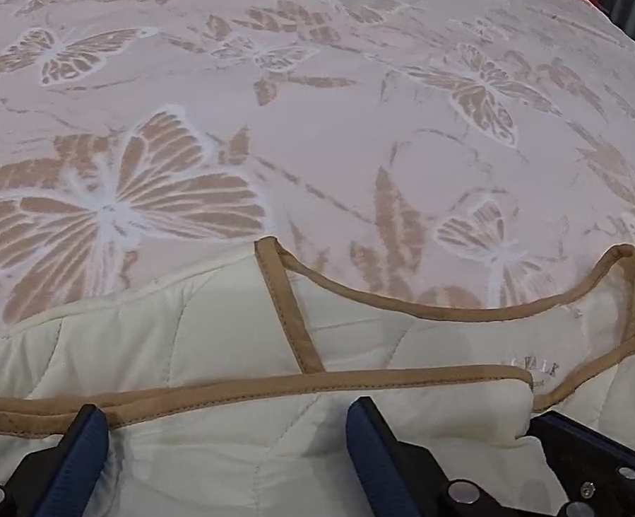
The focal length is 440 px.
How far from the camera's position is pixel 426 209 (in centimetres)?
19.2

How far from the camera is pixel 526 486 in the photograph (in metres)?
0.10

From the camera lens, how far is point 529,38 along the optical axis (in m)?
0.45

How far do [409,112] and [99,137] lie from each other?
0.17 m

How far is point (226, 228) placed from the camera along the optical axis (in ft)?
0.54

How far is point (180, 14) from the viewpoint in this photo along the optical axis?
0.31 m

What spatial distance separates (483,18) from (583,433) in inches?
19.59

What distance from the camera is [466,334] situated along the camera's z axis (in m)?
0.15

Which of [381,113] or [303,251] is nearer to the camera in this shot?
[303,251]

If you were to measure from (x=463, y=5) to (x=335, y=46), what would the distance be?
307 mm

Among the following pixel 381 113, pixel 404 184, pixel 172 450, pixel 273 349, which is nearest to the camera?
pixel 172 450

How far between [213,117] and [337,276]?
112mm

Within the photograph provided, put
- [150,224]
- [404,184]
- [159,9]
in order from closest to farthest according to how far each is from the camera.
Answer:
[150,224]
[404,184]
[159,9]

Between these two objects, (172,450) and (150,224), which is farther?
(150,224)

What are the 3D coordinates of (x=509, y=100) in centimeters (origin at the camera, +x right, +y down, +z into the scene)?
(15.1, -12.0, 29.3)

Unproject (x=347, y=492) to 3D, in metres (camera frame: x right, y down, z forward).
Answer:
(0.010, 0.062, 0.105)

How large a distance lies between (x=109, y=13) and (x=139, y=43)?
0.09 metres

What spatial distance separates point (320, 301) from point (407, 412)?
0.157ft

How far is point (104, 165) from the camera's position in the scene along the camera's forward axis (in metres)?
0.18

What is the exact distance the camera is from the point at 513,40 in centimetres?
41.5

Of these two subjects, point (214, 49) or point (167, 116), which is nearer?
point (167, 116)

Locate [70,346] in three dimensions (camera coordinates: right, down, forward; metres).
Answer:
(-0.077, 0.027, 0.119)

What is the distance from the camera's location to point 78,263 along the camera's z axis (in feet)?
0.47
